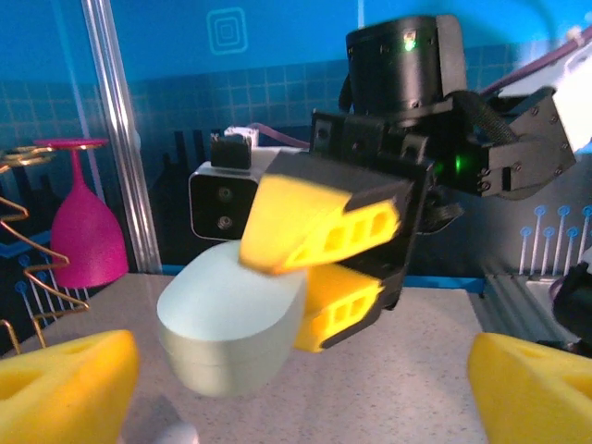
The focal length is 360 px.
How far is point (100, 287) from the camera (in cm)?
73.0
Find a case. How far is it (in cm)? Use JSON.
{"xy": [232, 324], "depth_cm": 9.5}
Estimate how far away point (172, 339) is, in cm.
9.3
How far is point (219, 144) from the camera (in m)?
0.200
